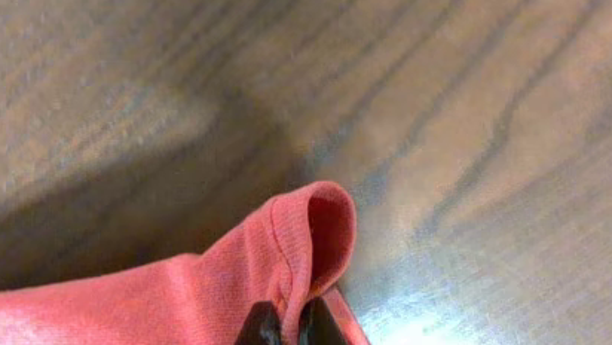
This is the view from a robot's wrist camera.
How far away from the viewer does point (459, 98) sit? 6 in
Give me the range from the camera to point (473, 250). 7 in
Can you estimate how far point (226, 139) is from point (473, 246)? 4 in
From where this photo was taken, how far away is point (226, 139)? 6 in
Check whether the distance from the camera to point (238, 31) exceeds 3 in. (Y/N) Y
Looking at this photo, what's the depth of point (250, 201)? 6 in
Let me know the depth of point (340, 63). 6 in
